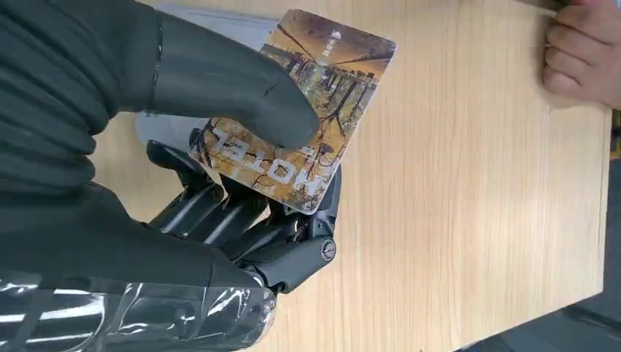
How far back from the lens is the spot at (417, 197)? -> roughly 28.8cm
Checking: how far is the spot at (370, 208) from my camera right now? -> roughly 26.6cm
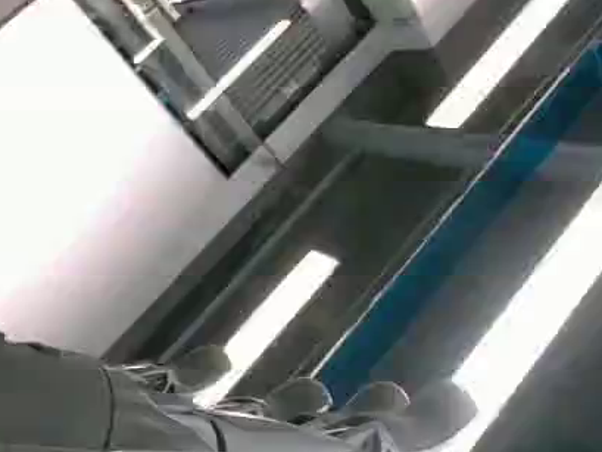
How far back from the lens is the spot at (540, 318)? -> roughly 181.5cm
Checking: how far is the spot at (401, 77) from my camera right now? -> roughly 372.9cm
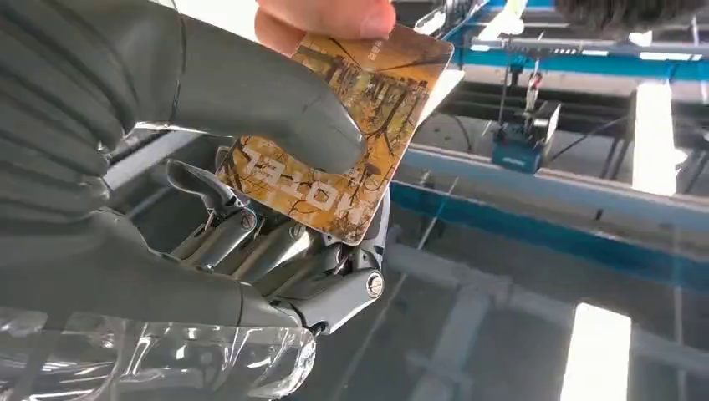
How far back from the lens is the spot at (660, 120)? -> roughly 259.4cm
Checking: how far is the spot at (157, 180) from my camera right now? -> roughly 340.0cm
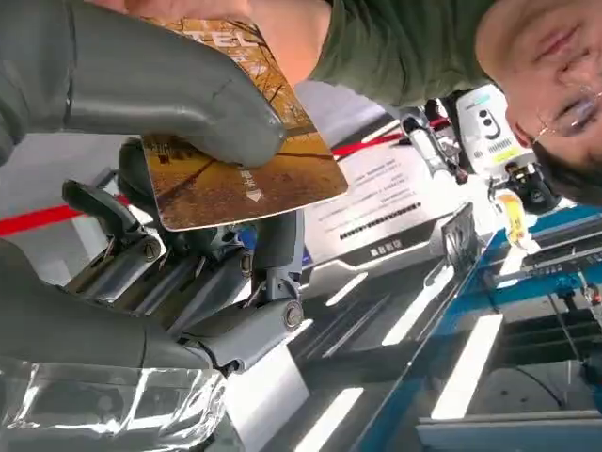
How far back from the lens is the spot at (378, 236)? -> roughly 777.7cm
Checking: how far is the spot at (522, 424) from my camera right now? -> roughly 208.3cm
